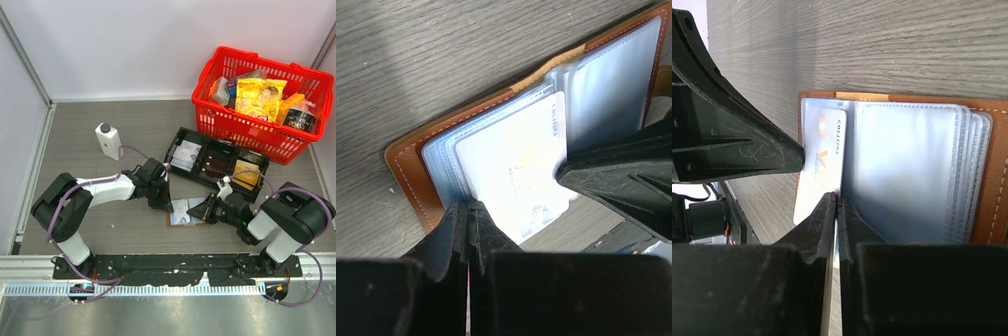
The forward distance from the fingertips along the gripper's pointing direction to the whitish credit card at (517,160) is 15 millimeters.
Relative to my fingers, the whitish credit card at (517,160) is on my right.
